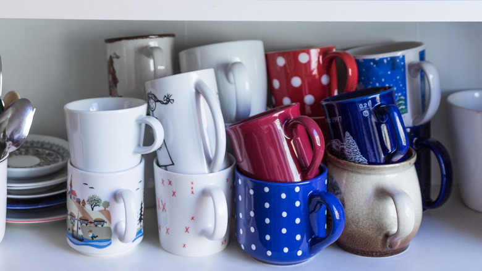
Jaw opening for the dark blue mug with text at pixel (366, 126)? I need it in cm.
8.8 cm

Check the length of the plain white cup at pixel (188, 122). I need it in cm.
10.5 cm

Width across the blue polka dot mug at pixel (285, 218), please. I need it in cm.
8.3 cm

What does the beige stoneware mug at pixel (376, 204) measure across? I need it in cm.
8.1 cm

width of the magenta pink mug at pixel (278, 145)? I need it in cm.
7.5 cm

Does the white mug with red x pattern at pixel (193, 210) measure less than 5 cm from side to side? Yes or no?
no

